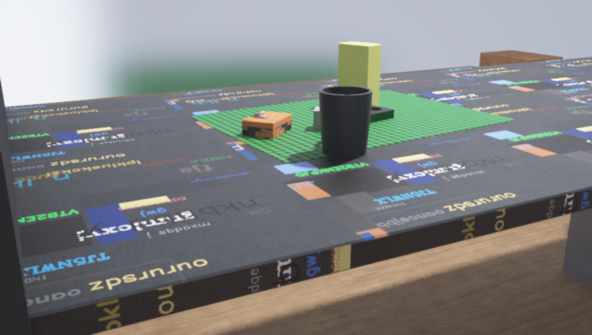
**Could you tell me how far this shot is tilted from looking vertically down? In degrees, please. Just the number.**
72

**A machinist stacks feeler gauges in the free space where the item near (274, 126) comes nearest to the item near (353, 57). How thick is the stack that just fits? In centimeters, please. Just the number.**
18

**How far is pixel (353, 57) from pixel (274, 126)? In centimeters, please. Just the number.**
26

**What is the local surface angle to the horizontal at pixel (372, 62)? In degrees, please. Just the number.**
90

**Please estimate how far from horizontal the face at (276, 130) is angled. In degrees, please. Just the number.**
90

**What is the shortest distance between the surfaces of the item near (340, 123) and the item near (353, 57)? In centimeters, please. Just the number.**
19

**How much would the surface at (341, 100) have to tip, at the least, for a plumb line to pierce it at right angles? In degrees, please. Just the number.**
89

